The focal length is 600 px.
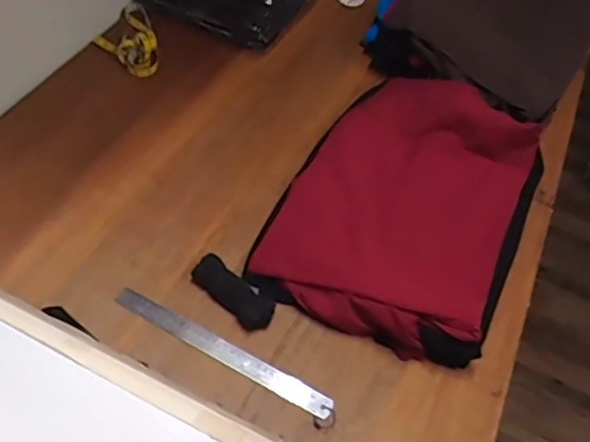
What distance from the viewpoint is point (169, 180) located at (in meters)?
0.97

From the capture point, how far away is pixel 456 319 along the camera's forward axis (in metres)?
0.80

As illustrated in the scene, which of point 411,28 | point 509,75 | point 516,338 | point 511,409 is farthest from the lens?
point 511,409

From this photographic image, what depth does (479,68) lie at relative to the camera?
47.45 inches

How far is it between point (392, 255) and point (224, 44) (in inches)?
21.75

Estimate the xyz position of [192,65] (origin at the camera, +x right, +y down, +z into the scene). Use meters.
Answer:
(-0.194, -0.295, 1.139)

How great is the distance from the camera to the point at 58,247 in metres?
0.87

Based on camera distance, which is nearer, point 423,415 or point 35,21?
point 423,415

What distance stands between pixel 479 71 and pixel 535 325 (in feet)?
3.01

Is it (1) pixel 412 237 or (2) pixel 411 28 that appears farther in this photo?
(2) pixel 411 28

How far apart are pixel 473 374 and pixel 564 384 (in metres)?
1.06

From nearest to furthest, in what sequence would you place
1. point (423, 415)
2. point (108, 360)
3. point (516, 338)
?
point (108, 360) < point (423, 415) < point (516, 338)

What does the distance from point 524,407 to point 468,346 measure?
1.00 m

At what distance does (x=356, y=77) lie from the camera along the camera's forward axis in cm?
115.3

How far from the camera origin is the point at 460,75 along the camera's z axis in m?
1.09

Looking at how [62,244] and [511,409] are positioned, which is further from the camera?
[511,409]

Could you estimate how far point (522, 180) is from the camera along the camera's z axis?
3.375 ft

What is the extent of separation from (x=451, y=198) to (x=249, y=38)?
0.49 meters

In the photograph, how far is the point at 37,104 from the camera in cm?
102.2

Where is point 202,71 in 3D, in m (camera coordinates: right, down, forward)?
(-0.176, -0.282, 1.137)

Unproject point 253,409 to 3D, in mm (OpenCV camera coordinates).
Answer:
(-53, 242, 771)

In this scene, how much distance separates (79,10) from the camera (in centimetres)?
123.1

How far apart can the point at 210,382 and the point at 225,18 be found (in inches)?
27.38
